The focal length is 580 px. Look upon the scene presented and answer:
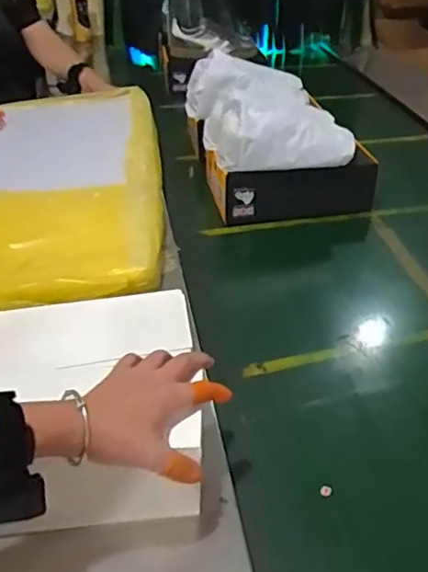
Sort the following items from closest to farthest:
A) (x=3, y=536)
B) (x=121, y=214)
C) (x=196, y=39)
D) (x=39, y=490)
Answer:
1. (x=39, y=490)
2. (x=3, y=536)
3. (x=121, y=214)
4. (x=196, y=39)

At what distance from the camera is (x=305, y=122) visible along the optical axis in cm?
106.4

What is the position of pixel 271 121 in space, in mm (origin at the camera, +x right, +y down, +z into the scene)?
(105, -307, 1043)

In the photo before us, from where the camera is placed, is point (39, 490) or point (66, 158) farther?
point (66, 158)

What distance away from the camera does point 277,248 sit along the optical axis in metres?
1.155

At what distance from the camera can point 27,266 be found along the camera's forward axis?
0.930 m

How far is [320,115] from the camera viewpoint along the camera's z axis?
3.775 feet

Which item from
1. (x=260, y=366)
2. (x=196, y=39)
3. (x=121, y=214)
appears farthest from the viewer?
(x=196, y=39)

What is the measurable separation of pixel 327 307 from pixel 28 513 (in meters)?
0.749

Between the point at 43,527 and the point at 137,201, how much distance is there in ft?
1.894

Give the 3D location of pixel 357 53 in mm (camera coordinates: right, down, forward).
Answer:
(592, -968, 2236)

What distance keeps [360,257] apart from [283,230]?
0.163 meters

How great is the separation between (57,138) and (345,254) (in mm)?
790

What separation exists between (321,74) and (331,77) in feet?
0.153

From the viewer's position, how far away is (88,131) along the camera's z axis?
146.4cm

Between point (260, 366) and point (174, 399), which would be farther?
point (260, 366)

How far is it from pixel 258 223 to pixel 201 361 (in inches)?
21.33

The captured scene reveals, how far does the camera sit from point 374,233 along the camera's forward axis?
110.1cm

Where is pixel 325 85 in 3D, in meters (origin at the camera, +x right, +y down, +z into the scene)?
(0.428, -0.777, 2.119)

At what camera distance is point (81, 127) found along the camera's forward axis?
148.0cm

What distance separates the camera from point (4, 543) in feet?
2.110

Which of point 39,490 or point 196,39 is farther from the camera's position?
point 196,39

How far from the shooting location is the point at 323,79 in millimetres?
2117
